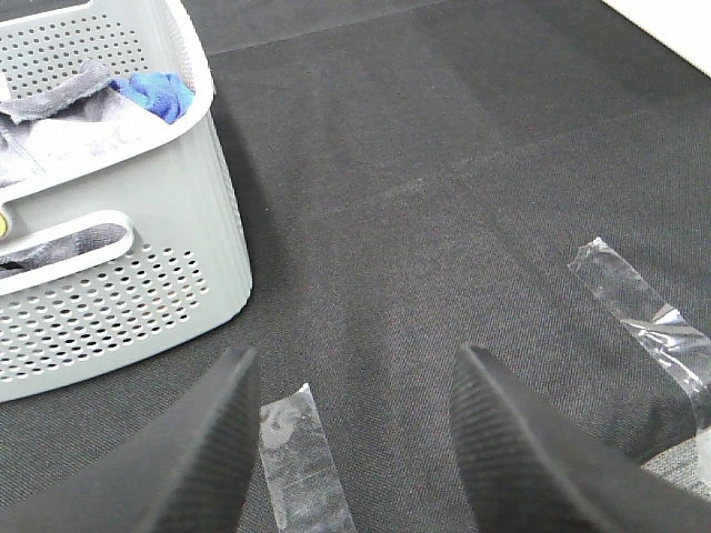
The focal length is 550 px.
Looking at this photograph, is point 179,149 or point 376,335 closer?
point 179,149

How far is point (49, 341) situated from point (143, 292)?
68 mm

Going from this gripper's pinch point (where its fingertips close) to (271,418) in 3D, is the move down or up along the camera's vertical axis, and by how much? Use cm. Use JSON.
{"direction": "down", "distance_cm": 9.4}

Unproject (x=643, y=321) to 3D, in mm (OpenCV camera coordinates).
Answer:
(223, 61, 426)

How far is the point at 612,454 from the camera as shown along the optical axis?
79mm

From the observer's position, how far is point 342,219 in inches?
20.19

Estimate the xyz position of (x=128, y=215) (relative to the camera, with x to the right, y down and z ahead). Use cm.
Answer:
(-13.0, -1.5, 31.8)

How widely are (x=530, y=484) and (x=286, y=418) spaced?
1.099 feet

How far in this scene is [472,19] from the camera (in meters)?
0.736

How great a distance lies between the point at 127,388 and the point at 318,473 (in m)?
0.160

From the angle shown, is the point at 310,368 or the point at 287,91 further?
the point at 287,91

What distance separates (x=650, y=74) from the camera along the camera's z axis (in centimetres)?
63.4

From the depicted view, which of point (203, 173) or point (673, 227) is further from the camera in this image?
point (673, 227)

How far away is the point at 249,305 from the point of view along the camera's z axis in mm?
455

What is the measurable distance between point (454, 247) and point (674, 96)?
33.2cm

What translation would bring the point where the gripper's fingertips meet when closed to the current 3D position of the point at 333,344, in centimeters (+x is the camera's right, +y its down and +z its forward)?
(-1.5, 4.8, 30.6)

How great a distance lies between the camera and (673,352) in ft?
1.337

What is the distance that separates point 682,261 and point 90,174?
1.469 feet

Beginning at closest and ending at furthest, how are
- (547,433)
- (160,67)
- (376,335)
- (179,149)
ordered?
(547,433) < (179,149) < (376,335) < (160,67)

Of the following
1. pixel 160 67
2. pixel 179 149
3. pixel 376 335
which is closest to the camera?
pixel 179 149

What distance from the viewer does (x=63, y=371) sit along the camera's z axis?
0.395m

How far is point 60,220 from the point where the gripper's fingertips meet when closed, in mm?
240

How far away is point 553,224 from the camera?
494mm

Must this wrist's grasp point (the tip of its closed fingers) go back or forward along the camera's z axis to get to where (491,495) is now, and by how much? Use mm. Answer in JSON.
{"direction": "back", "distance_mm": 25}

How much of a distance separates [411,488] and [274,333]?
6.08 inches

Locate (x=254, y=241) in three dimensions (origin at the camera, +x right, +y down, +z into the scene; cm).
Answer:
(-9.0, -0.1, 50.0)

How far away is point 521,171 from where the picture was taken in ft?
1.773
